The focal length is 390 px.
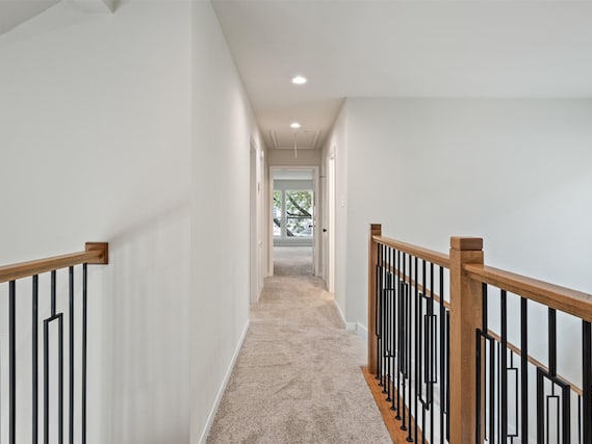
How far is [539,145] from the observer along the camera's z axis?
13.2 ft

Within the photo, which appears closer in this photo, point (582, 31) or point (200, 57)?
point (200, 57)

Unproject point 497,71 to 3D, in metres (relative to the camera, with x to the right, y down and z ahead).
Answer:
(1.69, -1.26, 3.23)

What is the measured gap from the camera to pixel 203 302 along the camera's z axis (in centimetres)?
204

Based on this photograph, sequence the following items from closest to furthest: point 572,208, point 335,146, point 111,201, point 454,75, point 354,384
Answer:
point 111,201 → point 354,384 → point 454,75 → point 572,208 → point 335,146

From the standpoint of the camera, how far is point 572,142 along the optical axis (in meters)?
4.03

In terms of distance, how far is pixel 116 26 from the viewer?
1796 millimetres

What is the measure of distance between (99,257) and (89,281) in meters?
0.14

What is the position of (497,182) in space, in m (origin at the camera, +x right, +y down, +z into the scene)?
(2.11, -0.41, 4.03)

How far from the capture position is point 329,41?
267 centimetres

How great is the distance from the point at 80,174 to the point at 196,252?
0.64 metres

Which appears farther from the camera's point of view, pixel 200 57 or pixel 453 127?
pixel 453 127

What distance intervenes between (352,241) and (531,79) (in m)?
2.17

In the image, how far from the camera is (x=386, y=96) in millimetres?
3920

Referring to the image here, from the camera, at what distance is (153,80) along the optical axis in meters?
1.79

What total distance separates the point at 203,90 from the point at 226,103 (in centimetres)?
67

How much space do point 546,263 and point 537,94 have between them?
173 centimetres

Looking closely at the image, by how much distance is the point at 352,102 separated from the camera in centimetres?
396

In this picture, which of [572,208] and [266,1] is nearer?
[266,1]

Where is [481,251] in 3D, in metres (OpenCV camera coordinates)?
(0.64, 0.10, 1.33)

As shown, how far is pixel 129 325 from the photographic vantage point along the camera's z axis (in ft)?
5.81

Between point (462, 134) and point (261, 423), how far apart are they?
3.35 m

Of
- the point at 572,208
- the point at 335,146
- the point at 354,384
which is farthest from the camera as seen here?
the point at 335,146
